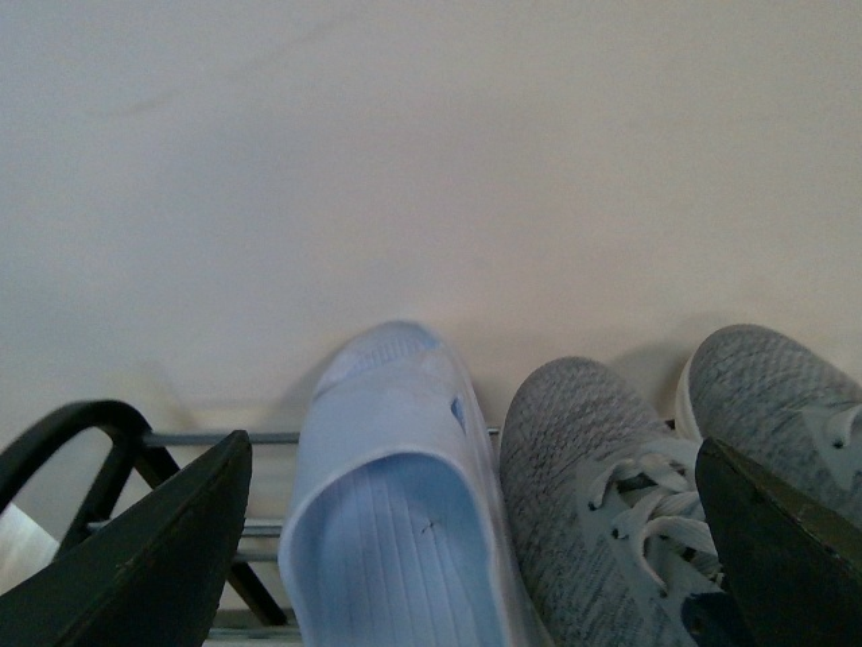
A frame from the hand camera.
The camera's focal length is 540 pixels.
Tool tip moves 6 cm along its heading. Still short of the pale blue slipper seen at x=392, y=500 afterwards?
yes
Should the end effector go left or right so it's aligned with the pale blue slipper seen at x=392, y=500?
left
